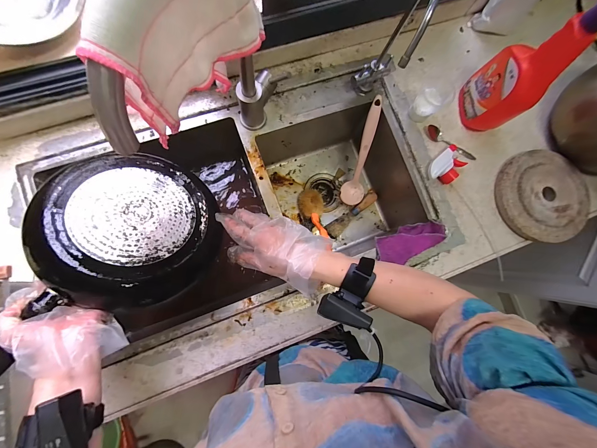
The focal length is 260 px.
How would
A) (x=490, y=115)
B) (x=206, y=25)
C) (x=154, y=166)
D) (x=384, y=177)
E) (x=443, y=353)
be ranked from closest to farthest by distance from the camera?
(x=206, y=25)
(x=443, y=353)
(x=154, y=166)
(x=490, y=115)
(x=384, y=177)

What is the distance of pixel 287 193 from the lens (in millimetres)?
719

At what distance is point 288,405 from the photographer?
0.29 m

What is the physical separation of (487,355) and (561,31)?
0.52 m

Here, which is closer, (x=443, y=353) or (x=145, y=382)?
(x=443, y=353)

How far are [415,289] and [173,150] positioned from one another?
592mm

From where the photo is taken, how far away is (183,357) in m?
0.47

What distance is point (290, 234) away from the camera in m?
0.39

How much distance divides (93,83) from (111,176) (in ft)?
0.79

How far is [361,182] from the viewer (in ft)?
2.48

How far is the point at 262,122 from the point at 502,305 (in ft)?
6.02

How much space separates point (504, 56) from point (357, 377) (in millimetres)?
635

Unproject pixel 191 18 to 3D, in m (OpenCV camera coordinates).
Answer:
(-0.087, -0.168, 0.211)

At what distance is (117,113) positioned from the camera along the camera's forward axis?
0.21 metres

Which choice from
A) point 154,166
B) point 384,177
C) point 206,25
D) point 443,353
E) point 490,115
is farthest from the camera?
point 384,177

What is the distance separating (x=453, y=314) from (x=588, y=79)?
0.67m

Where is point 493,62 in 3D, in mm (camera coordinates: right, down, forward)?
(392, -325, 520)

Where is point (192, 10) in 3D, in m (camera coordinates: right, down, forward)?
(-0.085, -0.171, 0.208)

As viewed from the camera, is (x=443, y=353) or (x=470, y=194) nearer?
(x=443, y=353)

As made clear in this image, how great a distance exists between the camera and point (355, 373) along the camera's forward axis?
0.36m

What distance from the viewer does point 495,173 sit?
23.60 inches

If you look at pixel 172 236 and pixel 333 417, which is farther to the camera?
pixel 172 236

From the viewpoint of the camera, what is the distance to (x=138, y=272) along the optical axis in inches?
13.83
